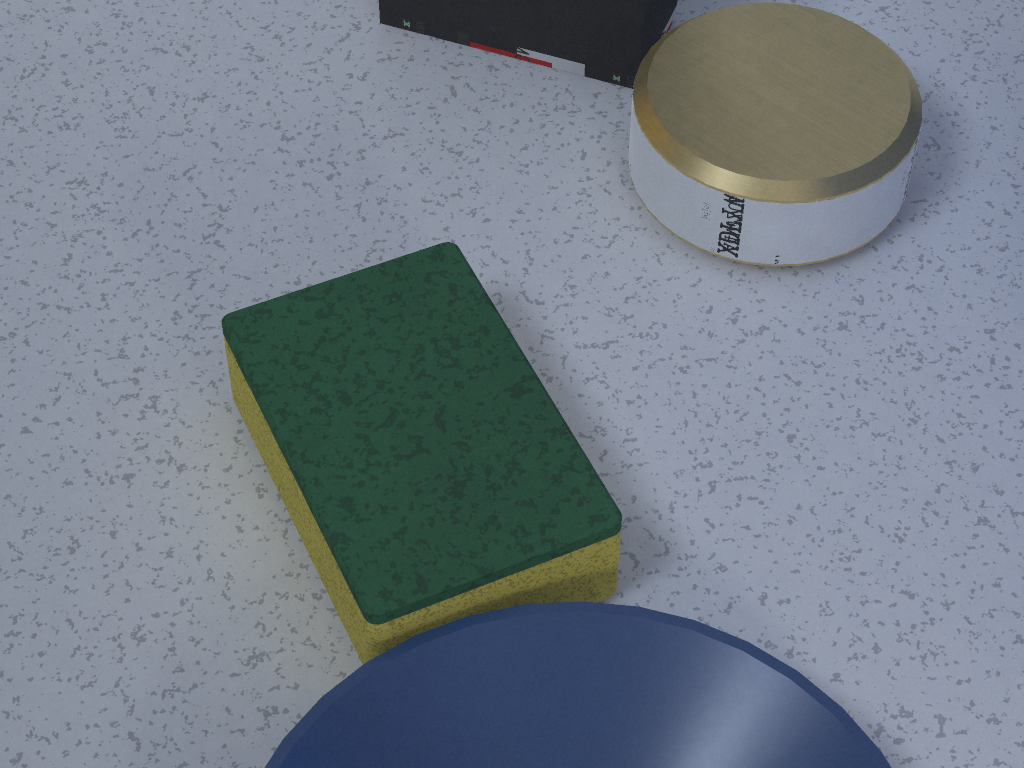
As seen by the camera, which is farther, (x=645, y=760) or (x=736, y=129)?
(x=736, y=129)

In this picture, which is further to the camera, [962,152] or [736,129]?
[962,152]

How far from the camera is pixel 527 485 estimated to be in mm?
526

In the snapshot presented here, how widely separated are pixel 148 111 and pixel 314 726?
24.5cm

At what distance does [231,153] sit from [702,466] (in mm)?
183

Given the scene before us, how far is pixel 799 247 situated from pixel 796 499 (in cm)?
8.3

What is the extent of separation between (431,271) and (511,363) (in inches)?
1.54

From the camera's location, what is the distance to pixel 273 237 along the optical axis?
627 mm

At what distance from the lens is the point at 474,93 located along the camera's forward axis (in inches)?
26.28

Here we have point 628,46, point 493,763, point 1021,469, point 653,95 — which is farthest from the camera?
point 628,46

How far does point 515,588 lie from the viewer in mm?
520

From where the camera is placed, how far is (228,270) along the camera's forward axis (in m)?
0.618

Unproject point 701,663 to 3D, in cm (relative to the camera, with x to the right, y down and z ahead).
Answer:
(4.6, 6.7, 51.0)

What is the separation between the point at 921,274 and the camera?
2.030 feet

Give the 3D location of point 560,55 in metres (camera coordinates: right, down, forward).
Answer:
(0.015, -0.104, 0.669)

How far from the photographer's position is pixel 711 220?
0.608 metres

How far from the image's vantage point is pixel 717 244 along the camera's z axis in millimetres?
614
